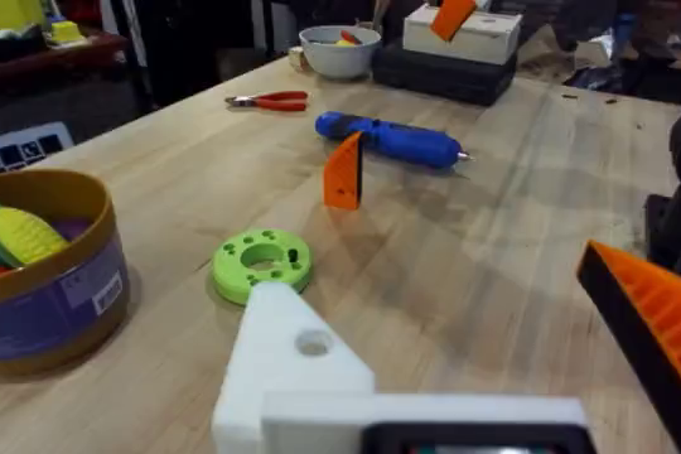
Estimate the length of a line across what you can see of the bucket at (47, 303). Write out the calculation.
True size: about 15.7 cm
Edges: (50, 169), (50, 367)
Size in the image = 367 - 169 = 198 px
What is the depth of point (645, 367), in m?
0.158
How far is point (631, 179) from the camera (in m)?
0.597
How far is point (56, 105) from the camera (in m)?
3.083
